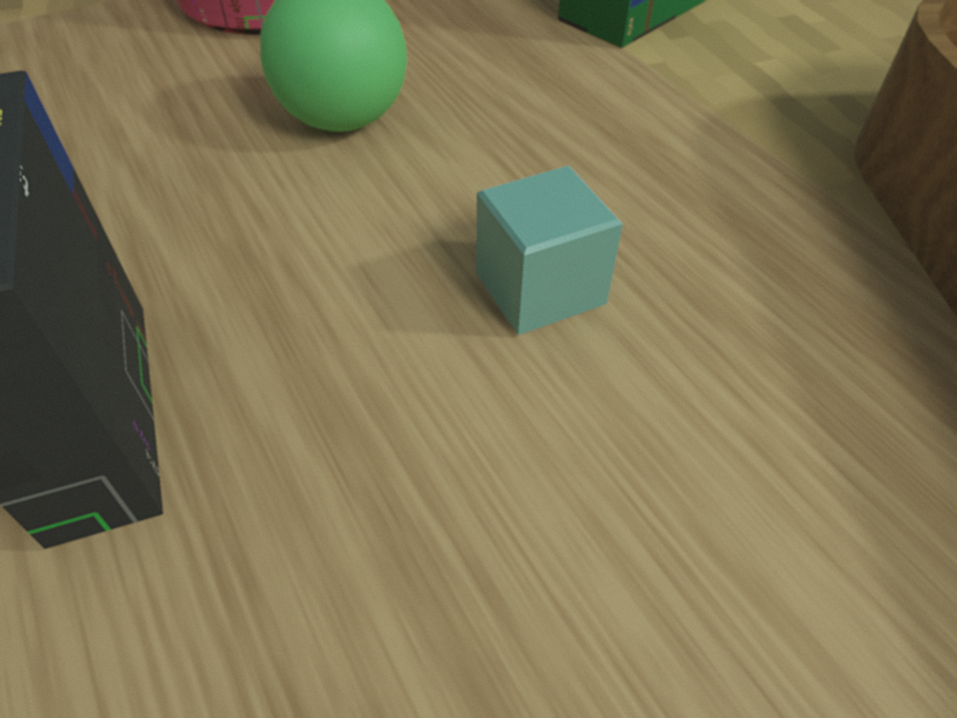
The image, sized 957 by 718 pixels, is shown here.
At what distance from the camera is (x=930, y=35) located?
0.248m

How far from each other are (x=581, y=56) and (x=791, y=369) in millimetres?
197

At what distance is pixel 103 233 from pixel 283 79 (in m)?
0.098

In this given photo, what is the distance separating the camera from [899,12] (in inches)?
14.94

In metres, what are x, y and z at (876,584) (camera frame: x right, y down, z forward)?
(0.098, 0.056, 0.181)

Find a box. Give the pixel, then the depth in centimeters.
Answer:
(66, 346), 14.9 centimeters

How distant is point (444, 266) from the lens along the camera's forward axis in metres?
0.253

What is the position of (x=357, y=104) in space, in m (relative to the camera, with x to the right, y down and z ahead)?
(-0.046, -0.096, 0.277)

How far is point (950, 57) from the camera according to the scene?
238mm

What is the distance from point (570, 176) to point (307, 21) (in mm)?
115

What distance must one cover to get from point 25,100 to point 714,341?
7.74 inches

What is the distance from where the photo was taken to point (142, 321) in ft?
0.756

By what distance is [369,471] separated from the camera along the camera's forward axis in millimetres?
200

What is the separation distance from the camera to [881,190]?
27.5 cm

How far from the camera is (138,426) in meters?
0.189

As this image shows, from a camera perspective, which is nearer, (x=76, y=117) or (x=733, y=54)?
(x=76, y=117)

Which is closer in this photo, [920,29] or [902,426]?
[902,426]

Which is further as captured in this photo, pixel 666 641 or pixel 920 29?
pixel 920 29
